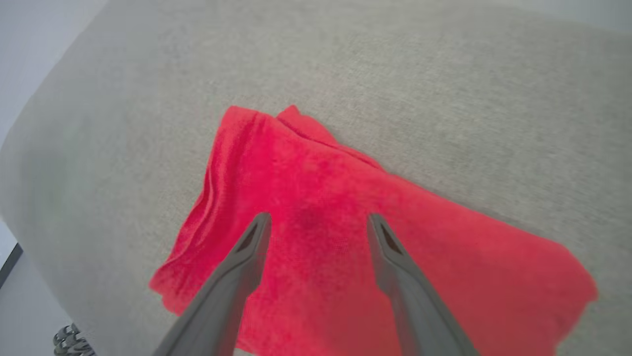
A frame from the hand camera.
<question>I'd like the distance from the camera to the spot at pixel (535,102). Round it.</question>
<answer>7 inches</answer>
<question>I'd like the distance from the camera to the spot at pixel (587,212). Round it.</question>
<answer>5 inches</answer>
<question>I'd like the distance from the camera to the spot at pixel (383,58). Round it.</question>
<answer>8 inches</answer>
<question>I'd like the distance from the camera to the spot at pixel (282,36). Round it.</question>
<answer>10 inches</answer>
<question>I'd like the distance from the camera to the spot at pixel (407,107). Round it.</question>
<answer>7 inches</answer>
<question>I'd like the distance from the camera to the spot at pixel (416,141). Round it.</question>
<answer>7 inches</answer>
